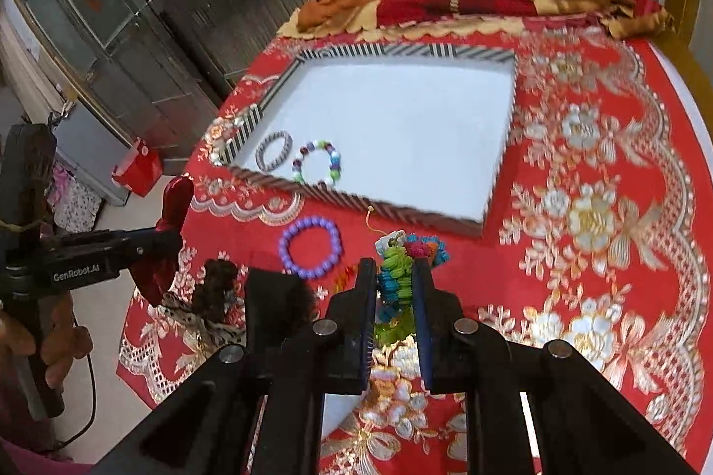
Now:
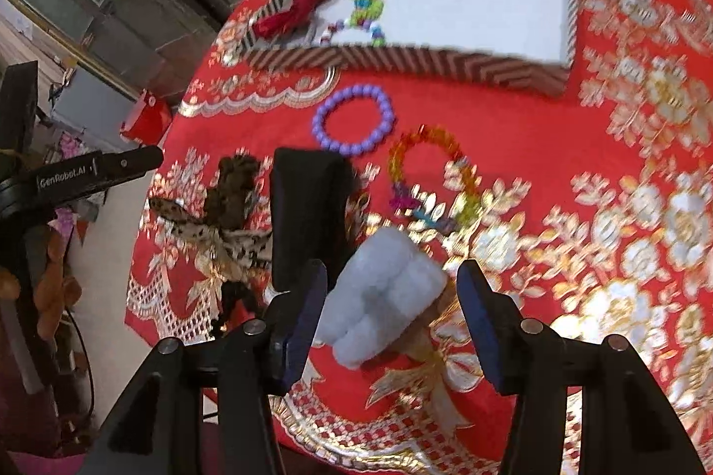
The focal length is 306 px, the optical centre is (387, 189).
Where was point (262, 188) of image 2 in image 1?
[239, 290]
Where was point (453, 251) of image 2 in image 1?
[377, 361]
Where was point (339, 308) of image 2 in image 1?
hidden
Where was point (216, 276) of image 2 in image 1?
[201, 353]
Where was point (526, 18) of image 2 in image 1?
[465, 154]
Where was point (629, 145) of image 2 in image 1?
[538, 278]
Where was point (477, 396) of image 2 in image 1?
[392, 464]
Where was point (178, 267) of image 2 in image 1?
[168, 339]
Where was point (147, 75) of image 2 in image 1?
[143, 125]
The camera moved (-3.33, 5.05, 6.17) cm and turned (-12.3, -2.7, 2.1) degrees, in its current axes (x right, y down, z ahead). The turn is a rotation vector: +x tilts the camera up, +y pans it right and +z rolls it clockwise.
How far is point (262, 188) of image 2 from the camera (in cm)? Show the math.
In image 1: (239, 290)
Lens distortion: too large to triangulate
Depth by eye: about 25.1 cm
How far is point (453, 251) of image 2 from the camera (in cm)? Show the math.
In image 1: (377, 361)
Lens distortion: too large to triangulate
Depth by eye: about 18.2 cm
